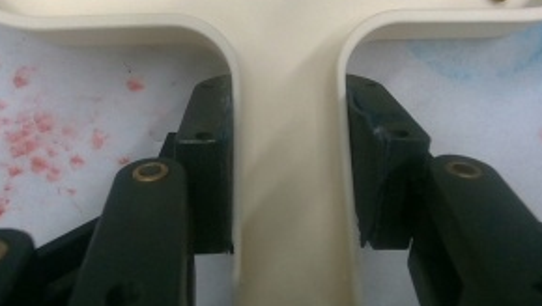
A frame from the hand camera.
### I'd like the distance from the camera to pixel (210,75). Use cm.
10.3

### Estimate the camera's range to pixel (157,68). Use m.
0.110

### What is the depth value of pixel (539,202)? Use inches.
4.3

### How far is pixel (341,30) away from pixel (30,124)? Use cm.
8.9

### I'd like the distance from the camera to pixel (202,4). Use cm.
10.9

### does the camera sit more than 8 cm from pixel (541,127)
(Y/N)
Y

